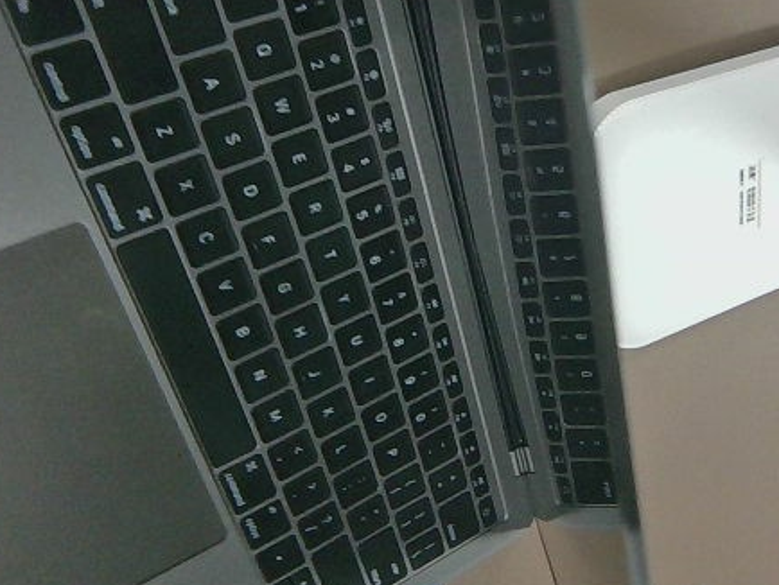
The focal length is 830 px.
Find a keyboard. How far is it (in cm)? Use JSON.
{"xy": [210, 69], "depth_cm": 26.1}
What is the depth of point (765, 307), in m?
0.447
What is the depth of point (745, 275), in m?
0.401
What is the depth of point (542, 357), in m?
0.365
